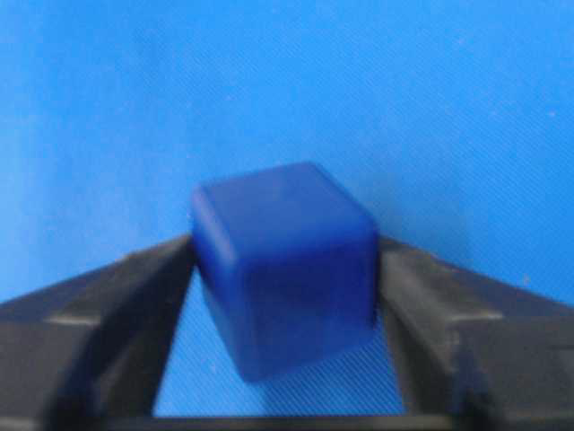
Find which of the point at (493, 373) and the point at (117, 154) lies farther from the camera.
point at (117, 154)
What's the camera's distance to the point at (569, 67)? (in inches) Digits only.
8.1
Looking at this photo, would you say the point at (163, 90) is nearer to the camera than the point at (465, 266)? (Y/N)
N.
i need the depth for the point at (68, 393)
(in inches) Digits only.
3.3
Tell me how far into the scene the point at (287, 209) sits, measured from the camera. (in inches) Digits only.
5.1
